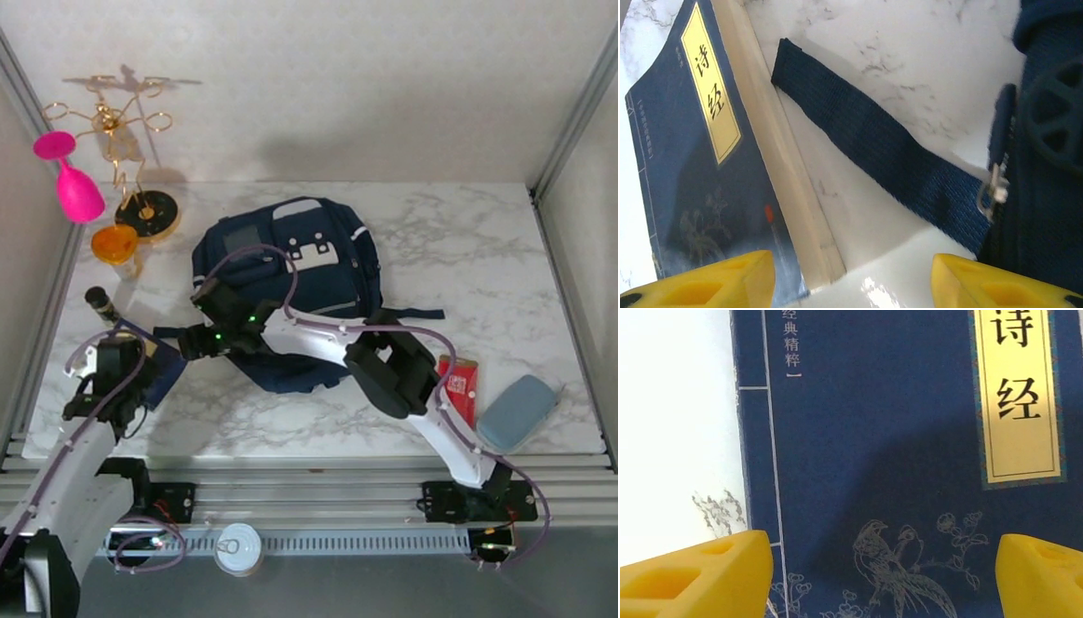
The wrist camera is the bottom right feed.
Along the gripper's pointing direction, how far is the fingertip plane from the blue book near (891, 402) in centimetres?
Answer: 4.7 cm
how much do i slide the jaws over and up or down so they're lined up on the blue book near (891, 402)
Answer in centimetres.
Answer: right 0.2 cm, up 2.1 cm
